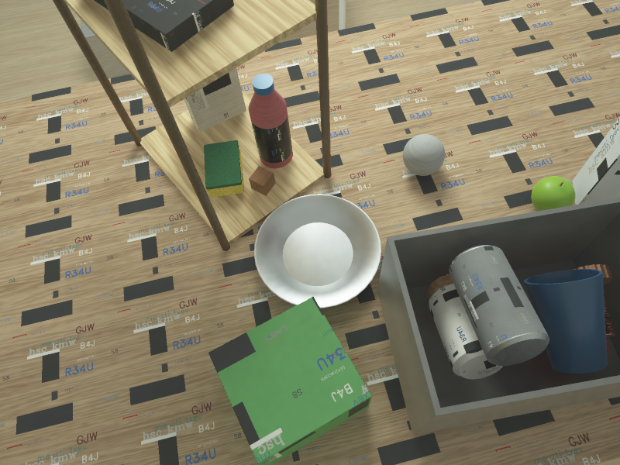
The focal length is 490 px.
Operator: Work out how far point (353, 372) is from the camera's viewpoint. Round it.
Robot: 58cm
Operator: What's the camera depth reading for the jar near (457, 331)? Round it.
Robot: 57cm
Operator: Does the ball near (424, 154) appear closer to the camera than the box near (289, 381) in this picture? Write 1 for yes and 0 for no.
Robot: 0
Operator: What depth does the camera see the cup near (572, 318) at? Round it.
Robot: 53cm
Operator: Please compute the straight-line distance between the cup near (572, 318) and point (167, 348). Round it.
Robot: 52cm
